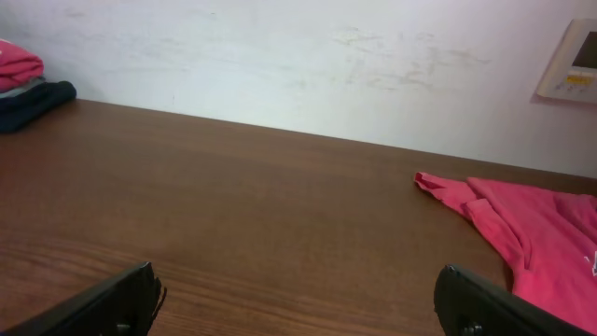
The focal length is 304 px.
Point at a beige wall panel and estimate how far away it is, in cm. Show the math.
Pixel: (571, 60)
Endpoints: (566, 31), (566, 99)
Span in pixels = 99 − 31 = 68 px
Actual span ≈ 11.1 cm
Depth = focal length × actual span ÷ span in pixels = 304 × 11.1 ÷ 68 = 49.6 cm
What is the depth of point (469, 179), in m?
0.499
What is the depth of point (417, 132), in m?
0.595
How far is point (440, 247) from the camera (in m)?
0.366
